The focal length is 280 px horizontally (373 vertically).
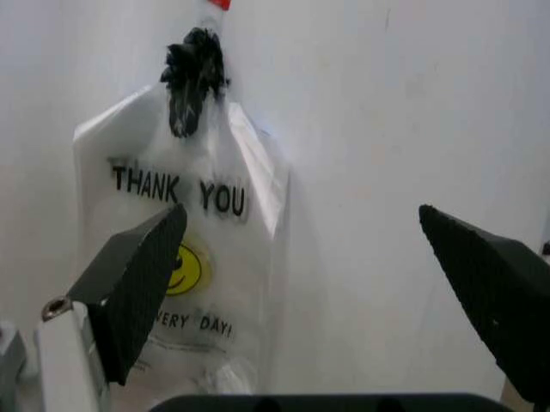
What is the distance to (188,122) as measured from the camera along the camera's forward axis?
0.404 m

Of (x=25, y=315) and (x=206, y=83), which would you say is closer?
(x=206, y=83)

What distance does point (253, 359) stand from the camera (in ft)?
1.242

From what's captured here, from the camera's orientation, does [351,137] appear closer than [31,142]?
Yes

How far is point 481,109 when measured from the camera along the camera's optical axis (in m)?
0.368

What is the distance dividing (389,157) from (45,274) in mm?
637

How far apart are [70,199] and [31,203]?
0.301 feet

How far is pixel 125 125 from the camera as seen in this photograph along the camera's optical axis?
42.2 centimetres

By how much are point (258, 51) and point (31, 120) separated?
1.445 ft

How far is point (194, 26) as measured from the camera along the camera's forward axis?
43.8cm

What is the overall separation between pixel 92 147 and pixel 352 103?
39.2cm

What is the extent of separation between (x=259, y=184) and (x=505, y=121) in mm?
330

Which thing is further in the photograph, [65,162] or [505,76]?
[65,162]

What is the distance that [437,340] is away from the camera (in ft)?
1.319

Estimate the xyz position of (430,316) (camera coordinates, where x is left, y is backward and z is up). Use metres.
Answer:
(-0.230, -0.401, -0.117)

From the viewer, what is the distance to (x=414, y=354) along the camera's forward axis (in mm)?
410

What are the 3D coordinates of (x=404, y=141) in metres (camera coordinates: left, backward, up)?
(-0.185, -0.390, 0.071)

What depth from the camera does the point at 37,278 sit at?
53.7 cm

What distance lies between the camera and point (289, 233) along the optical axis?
1.415 ft

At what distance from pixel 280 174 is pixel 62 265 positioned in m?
0.447

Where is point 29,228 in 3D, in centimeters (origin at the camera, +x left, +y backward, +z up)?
(46.8, -53.1, -2.9)
